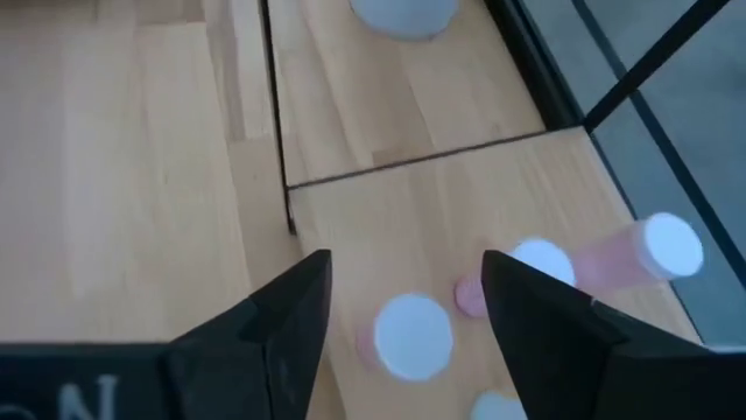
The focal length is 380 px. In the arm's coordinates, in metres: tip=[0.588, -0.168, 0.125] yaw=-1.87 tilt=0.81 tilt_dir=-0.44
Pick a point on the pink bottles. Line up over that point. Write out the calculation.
Pink bottles: at (410, 334)
Where the gripper would land: (368, 315)
Error right in the picture ≈ 0.005 m
Error up in the picture ≈ -0.016 m
Picture right, in the arm's axes = (cos(yaw), sin(yaw)) = (cos(-1.87), sin(-1.87)) = (-0.295, -0.956)
Picture up, in the arm's axes = (-sin(yaw), cos(yaw)) = (0.956, -0.295)
Move = error right * picture right + error up * picture up = 0.005 * (-0.295, -0.956) + (-0.016) * (0.956, -0.295) = (-0.017, 0.000) m
New position = tip + move = (0.588, -0.168) + (-0.017, 0.000) = (0.571, -0.168) m
Length of the move = sqrt((-0.017)^2 + 0.000^2) = 0.017 m
Lined up before moving (within 0.02 m)? 0.017 < 0.02, so yes
